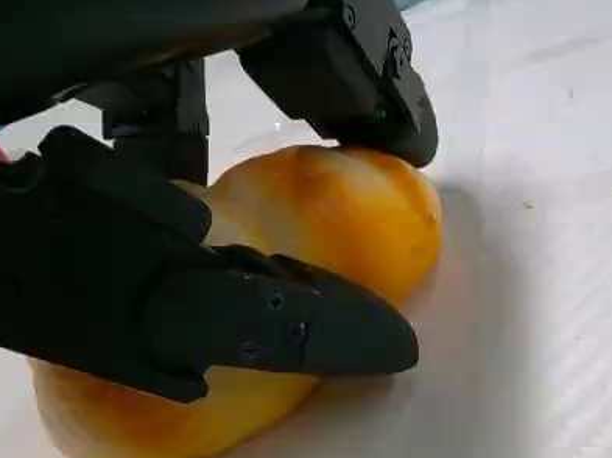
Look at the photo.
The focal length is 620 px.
Operator: Depth of pixel (x=474, y=35) from the viewer? Tell me briefly.
Robot: Roughly 28.0 cm from the viewpoint.
Operator: Does pixel (x=536, y=131) fall at a range of less than 41 cm from the camera?
Robot: yes
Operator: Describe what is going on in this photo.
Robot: A black robotic hand with jointed fingers is closed around a golden-brown, bread-like item. The item is over a white surface, with a soft shadow to its right.
Operator: How far does the bread @ (x=343, y=211) lie from the point of view of this shot? Tell me briefly.
Robot: It's 13.2 cm away.
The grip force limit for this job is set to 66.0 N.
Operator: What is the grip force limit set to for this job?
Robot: 66.0 N
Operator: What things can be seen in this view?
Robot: A black robotic hand, a golden-brown item that looks like bread, and a white surface are in view.
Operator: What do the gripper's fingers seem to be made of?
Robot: They seem to be made of hard black plastic or metal, with small screws in them.
